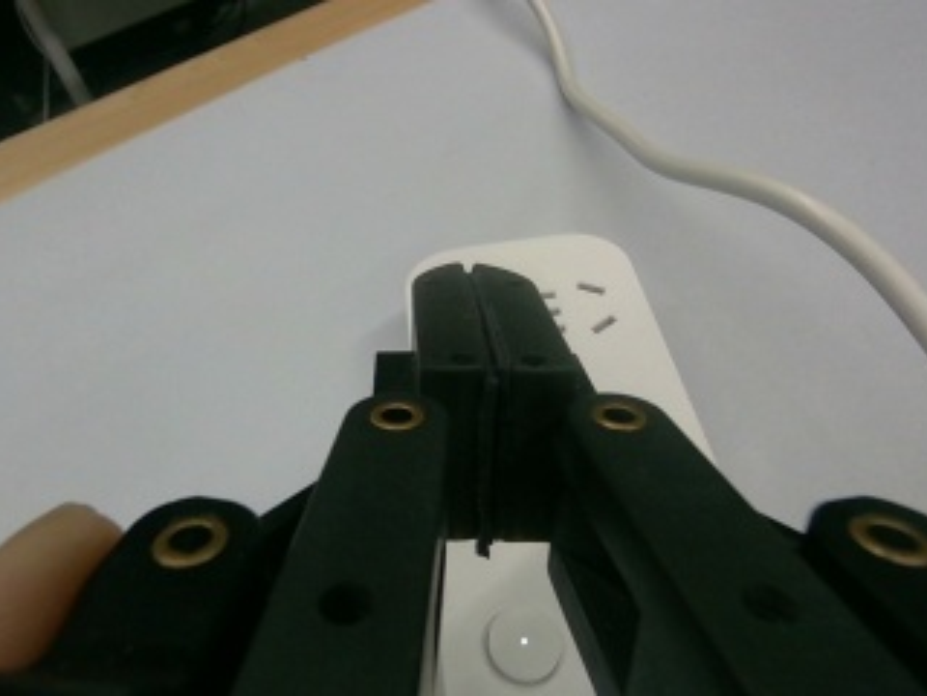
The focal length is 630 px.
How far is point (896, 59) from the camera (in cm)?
29.0
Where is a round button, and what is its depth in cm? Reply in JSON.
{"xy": [522, 630], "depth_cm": 12.9}
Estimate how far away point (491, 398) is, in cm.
8.5
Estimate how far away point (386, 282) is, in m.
0.237
